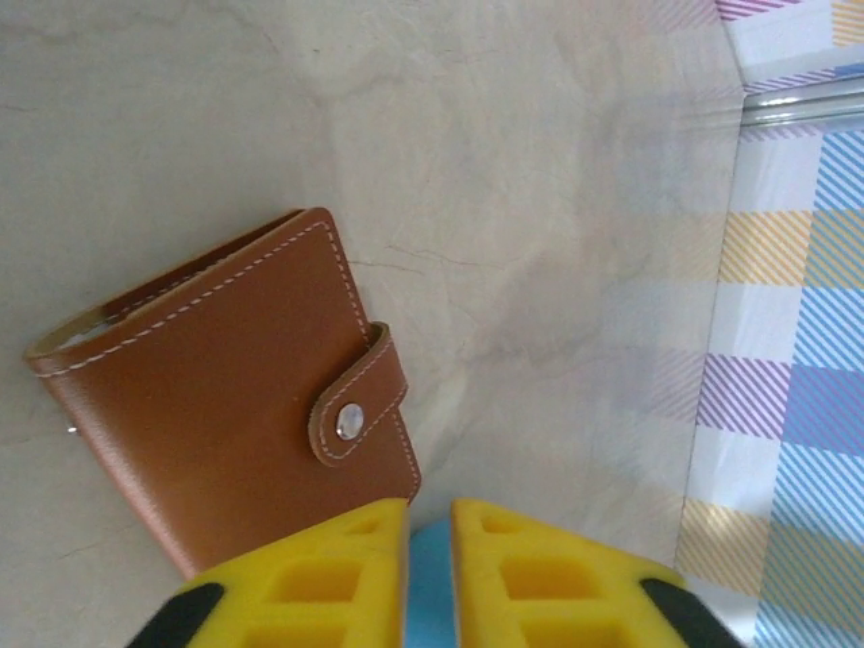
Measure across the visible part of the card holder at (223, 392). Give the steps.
Real span ~ 7.9 cm
Edge pixels: (108, 474), (391, 337)
Span in pixels = sqrt((391 - 108)**2 + (474 - 337)**2) = 314 px
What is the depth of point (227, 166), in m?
0.134
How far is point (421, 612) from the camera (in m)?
0.172
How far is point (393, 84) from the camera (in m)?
0.175
